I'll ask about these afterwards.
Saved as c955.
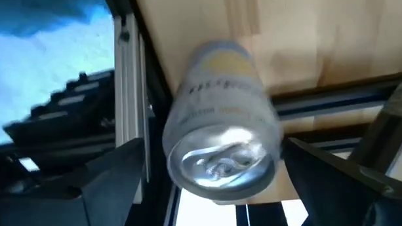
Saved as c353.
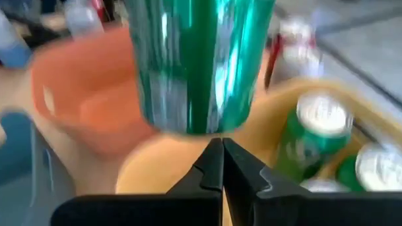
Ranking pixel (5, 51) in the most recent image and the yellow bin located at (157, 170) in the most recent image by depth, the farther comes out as pixel (5, 51) in the most recent image.
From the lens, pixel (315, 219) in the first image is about 8.6 centimeters away.
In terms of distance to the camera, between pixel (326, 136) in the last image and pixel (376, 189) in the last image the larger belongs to pixel (326, 136) in the last image.
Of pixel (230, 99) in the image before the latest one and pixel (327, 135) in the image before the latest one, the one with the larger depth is pixel (327, 135) in the image before the latest one.
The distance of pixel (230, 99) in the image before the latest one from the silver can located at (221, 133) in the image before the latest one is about 2.1 centimeters.
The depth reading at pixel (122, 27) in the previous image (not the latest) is 18.0 centimeters.
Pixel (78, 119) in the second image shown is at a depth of 39.2 centimeters.
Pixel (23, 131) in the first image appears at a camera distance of 28.3 centimeters.
